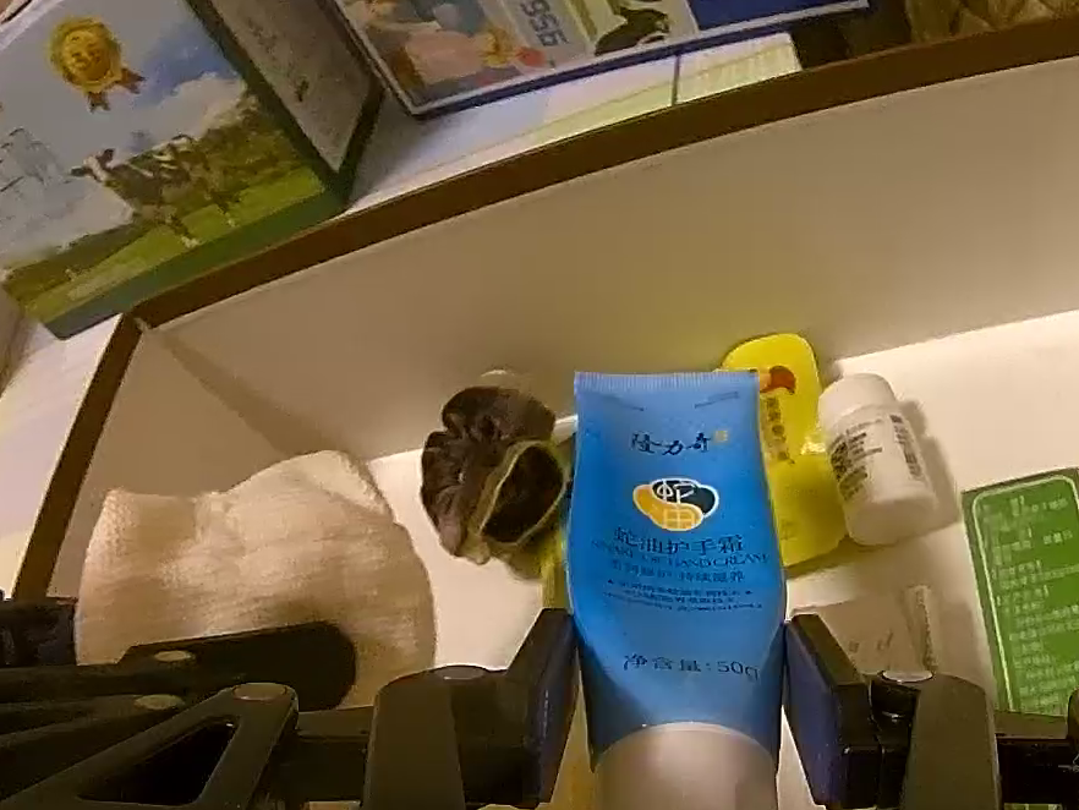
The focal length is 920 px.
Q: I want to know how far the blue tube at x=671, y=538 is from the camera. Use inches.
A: 6.0 inches, roughly.
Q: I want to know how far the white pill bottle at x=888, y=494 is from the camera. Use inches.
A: 10.0 inches, roughly.
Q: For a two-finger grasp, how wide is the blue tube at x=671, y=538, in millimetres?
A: Just about 35 millimetres.
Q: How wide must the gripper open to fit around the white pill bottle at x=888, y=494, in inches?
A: About 1.0 inches, judging by the image.
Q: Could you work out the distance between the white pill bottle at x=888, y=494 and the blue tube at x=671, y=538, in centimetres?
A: Straight line: 11.8 centimetres.
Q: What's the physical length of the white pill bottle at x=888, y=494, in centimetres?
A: Around 5.2 centimetres long.
